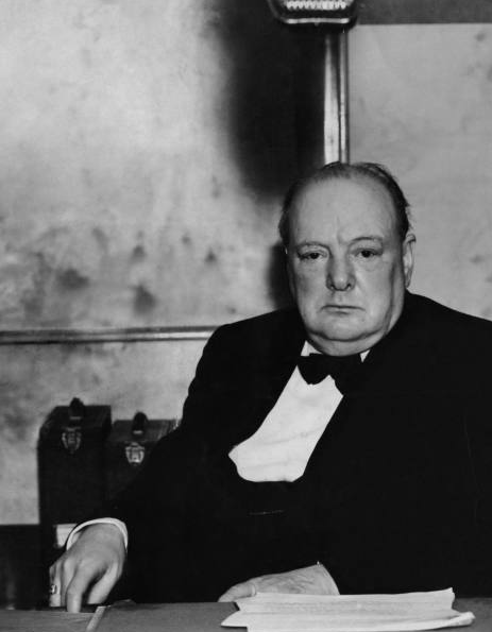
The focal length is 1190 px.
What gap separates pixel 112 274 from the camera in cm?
399

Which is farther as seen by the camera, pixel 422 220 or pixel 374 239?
pixel 422 220

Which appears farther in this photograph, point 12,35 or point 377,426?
point 12,35

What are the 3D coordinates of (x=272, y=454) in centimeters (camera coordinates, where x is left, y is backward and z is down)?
(-6, -256, 30)

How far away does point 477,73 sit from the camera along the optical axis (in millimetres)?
3974

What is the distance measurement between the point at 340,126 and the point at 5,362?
1.37m

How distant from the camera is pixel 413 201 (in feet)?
13.1

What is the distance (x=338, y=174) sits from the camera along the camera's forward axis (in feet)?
8.18

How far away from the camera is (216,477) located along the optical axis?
8.37ft

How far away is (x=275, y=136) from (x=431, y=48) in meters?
0.60

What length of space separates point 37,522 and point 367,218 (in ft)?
6.62

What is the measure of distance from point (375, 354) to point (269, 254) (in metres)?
1.54

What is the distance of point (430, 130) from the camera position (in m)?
3.98

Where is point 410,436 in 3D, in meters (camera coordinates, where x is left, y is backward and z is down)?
(-0.33, -2.38, 0.24)

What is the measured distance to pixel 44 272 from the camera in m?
3.99

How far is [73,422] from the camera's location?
3.64m

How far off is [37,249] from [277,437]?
1671 millimetres

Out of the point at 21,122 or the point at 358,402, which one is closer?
the point at 358,402

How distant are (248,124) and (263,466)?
1724 mm

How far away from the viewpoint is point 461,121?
3.98 meters

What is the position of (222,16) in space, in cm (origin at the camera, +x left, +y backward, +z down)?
(8, -397, -100)
